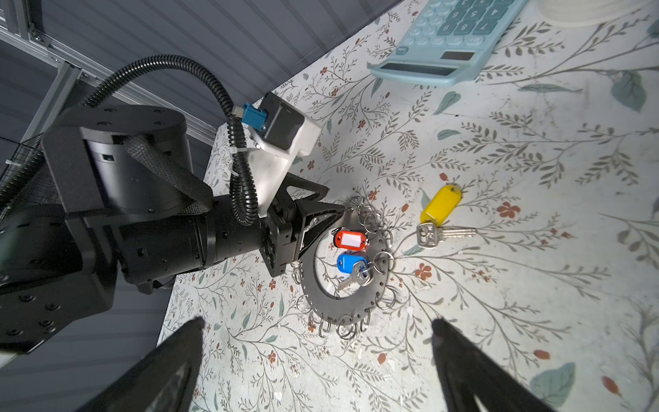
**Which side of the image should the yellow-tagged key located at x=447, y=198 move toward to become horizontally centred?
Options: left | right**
left

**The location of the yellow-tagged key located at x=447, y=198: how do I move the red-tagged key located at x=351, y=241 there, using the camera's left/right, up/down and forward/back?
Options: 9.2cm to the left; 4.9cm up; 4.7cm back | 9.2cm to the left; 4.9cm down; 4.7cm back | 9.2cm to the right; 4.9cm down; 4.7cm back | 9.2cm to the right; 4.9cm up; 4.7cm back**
9.2cm to the right; 4.9cm up; 4.7cm back

